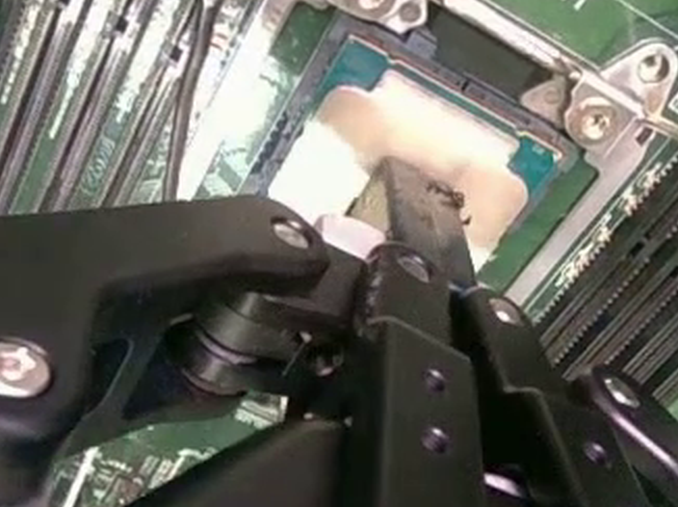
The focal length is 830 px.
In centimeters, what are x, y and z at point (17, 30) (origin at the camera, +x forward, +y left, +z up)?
(14.7, 5.7, 4.0)

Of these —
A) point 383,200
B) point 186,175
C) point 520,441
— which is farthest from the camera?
point 186,175

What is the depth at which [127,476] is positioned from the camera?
20.9cm

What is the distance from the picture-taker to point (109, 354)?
0.319ft

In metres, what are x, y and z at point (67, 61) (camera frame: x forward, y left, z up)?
(0.150, 0.049, 0.035)

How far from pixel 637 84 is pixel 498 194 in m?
0.03

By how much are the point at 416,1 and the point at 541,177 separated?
0.04 metres

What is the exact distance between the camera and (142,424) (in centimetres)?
10.4

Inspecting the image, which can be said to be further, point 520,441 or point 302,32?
point 302,32

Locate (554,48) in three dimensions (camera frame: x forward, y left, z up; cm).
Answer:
(14.2, -3.7, 3.5)

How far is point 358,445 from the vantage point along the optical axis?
0.08 m

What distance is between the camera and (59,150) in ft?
0.52

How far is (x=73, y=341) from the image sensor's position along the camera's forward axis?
0.07 m

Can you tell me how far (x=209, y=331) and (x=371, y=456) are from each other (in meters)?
0.04

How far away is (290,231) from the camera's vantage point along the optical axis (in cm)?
11.3

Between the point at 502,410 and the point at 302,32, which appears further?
the point at 302,32

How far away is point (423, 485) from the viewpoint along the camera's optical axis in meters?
0.07

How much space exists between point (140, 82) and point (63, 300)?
3.22 inches

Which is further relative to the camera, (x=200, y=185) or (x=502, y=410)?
(x=200, y=185)

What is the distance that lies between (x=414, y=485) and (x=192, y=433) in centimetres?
13.6

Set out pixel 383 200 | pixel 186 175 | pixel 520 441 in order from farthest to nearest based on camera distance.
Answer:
pixel 186 175 → pixel 383 200 → pixel 520 441

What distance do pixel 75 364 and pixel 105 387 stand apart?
0.03 metres

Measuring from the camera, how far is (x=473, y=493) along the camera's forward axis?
7.7 cm
